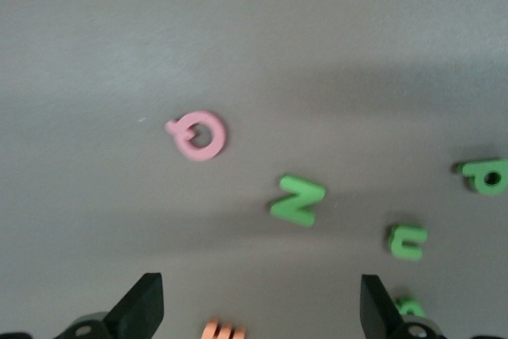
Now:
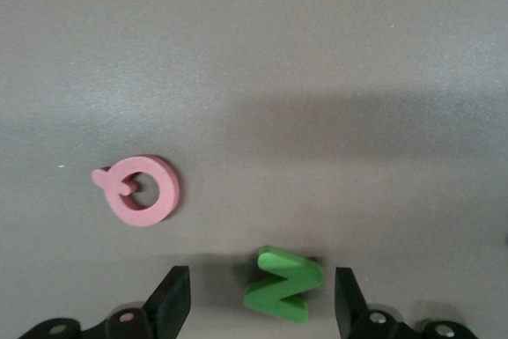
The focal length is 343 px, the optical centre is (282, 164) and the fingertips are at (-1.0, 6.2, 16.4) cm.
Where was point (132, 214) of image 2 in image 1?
[192, 152]
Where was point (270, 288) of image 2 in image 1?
[289, 201]
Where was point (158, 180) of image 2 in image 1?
[211, 129]
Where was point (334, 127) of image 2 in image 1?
[333, 90]
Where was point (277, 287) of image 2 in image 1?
[293, 200]
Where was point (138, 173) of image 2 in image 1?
[197, 124]
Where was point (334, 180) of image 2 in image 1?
[332, 128]
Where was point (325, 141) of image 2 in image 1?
[326, 100]
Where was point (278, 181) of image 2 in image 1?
[293, 129]
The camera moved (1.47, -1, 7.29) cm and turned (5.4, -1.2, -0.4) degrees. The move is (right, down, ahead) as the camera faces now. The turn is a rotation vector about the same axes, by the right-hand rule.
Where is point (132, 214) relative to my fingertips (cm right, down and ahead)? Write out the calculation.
Same point in image 1: (192, 152)
Lens distortion: small
Corrected for the turn = (192, 152) rotated by (-5.4, 1.2, 0.4) degrees = (200, 184)
Disparity in x = 200 - 132 = 68 px
Pixels from centre = 200 - 282 = -82 px
Depth = (focal length * move right - pixels from centre * move ahead) / disparity = (343 * 1.47 - (-82) * 7.29) / 68 = (504.21 - (-597.78)) / 68 = 1101.99 / 68 = 16.2 cm
Right of the camera = (x - centre x) * depth / focal length = (132 - 282) * 16.2 / 343 = -7.1 cm
Down from the camera = (y - centre y) * depth / focal length = (214 - 164) * 16.2 / 343 = 2.4 cm
From the fingertips = (right, down, depth) - fingertips = (-7.1, 2.4, 16.2) - (-1.0, 6.2, 16.4) = (-6.1, -3.8, -0.2) cm
Is that point where the fingertips would close? no
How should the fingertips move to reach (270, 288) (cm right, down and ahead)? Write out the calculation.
Same point in image 1: (289, 201)
Lens distortion: small
Corrected for the turn = (289, 201) rotated by (-5.4, 1.2, 0.4) degrees = (296, 234)
Disparity in y = 234 - 288 = -54 px
Pixels from centre = 234 - 164 = 70 px
Depth = (focal length * move down - pixels from centre * move ahead) / disparity = (343 * (-1) - 70 * 7.29) / (-54) = (-343 - 510.3) / (-54) = -853.3 / (-54) = 15.8 cm
Right of the camera = (x - centre x) * depth / focal length = (270 - 282) * 15.8 / 343 = -0.6 cm
Down from the camera = (y - centre y) * depth / focal length = (288 - 164) * 15.8 / 343 = 5.7 cm
From the fingertips = (right, down, depth) - fingertips = (-0.6, 5.7, 15.8) - (-1.0, 6.2, 16.4) = (0.4, -0.5, -0.6) cm
Is that point where the fingertips would close? yes
